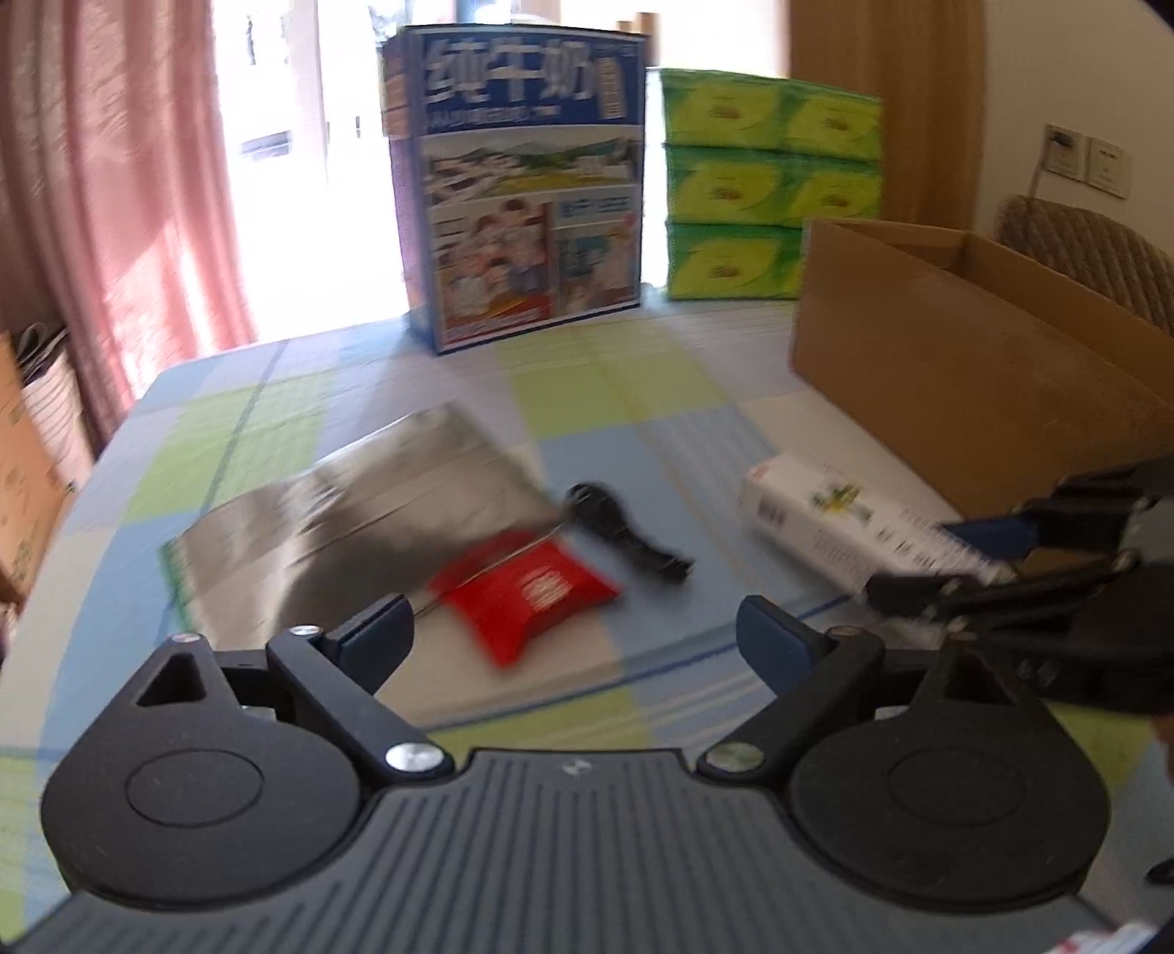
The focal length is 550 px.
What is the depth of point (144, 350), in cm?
106.4
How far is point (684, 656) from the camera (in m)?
0.213
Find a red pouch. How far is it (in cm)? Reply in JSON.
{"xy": [524, 590], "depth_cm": 21.7}
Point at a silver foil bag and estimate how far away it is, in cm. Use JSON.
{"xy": [345, 514], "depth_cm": 20.8}
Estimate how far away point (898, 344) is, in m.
0.296
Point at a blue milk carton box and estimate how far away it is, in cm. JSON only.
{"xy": [524, 190], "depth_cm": 41.0}
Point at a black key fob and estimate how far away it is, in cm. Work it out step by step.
Location: (624, 529)
Endpoints: (566, 492), (691, 573)
Apparent size = sqrt((691 - 566)^2 + (573 - 492)^2) = 149 px
Actual size ≈ 7.4 cm
Depth = focal length * actual size / apparent size = 550 * 7.4 / 149 = 27.3 cm
